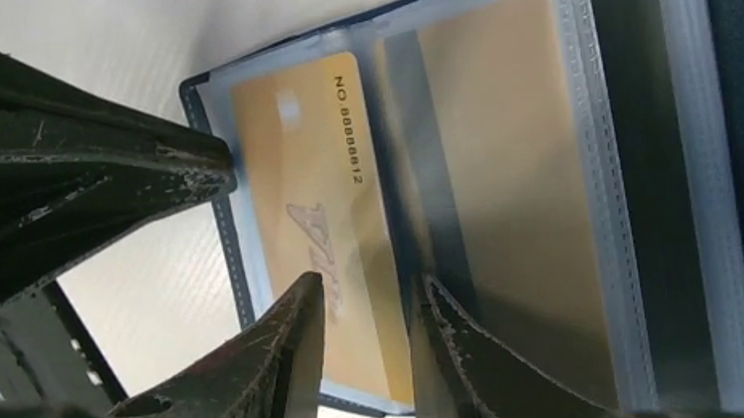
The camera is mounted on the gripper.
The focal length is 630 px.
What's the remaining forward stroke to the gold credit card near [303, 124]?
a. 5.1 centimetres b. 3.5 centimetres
b.
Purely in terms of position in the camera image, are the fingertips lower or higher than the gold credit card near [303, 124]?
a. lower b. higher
a.
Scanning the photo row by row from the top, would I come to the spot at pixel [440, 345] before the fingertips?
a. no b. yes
a.
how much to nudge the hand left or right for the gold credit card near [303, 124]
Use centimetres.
Left 1.6 centimetres
